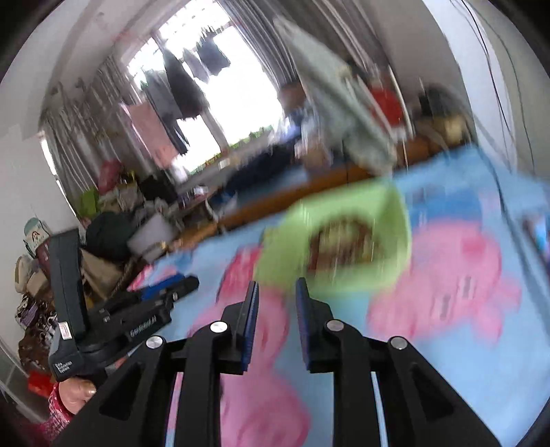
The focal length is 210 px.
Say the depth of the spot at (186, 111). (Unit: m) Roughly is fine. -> Roughly 1.34 metres.
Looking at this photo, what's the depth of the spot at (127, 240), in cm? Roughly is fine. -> Roughly 149 centimetres.
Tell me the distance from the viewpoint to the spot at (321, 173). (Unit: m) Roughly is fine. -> Roughly 0.46 metres.
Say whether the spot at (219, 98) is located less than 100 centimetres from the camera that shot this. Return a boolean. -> False
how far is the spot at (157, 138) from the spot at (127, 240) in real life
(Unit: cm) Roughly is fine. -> Roughly 93 centimetres.
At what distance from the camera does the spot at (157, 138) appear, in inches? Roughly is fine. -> Roughly 60 inches.
